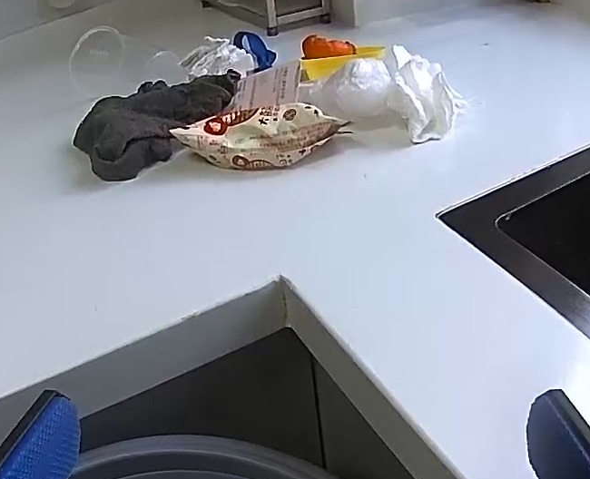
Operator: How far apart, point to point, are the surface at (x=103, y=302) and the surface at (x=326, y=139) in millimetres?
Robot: 177 mm.
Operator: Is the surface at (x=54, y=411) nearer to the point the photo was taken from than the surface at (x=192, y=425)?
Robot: Yes.
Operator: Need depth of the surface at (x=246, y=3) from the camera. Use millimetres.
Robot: 647 mm.
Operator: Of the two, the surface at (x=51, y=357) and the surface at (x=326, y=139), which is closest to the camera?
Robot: The surface at (x=51, y=357).
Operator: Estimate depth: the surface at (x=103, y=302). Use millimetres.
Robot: 280 mm.
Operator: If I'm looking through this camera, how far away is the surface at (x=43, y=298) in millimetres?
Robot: 287 mm.
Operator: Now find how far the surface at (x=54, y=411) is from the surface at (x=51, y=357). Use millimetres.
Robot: 169 mm.
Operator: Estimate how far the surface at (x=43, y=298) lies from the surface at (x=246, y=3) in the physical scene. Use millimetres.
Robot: 491 mm.
